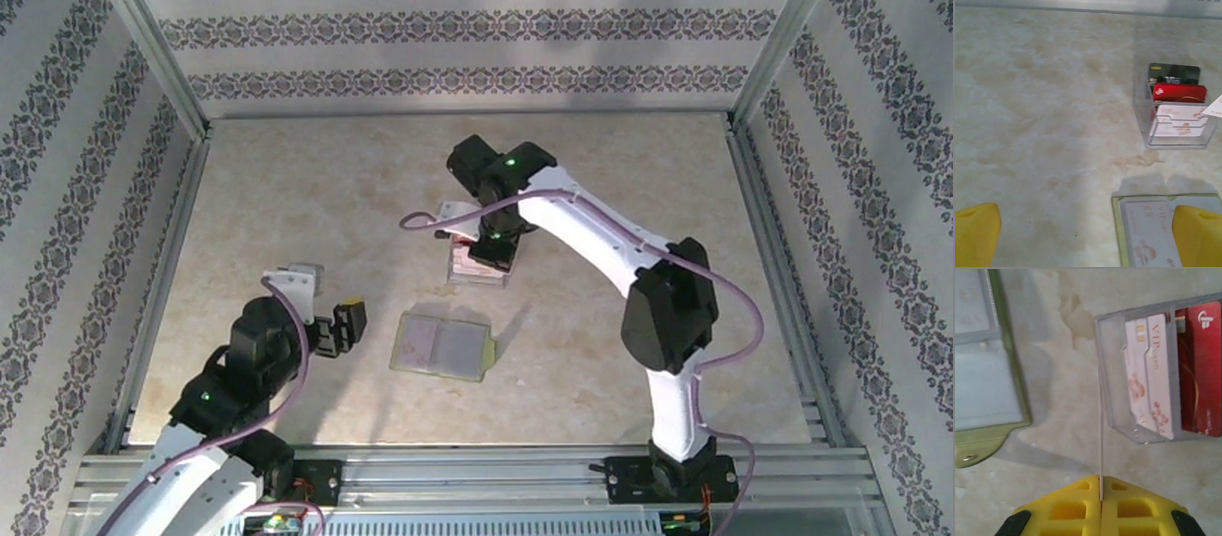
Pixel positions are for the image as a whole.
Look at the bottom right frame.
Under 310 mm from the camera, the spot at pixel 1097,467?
Yep.
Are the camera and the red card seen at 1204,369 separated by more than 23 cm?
Nope.
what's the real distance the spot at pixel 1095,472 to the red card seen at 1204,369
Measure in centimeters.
Approximately 15.0 cm.
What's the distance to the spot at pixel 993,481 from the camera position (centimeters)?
About 23.6 cm from the camera.
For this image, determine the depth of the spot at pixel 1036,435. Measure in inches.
The depth is 8.7 in.
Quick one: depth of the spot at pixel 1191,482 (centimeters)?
The camera is 24.2 cm from the spot at pixel 1191,482.
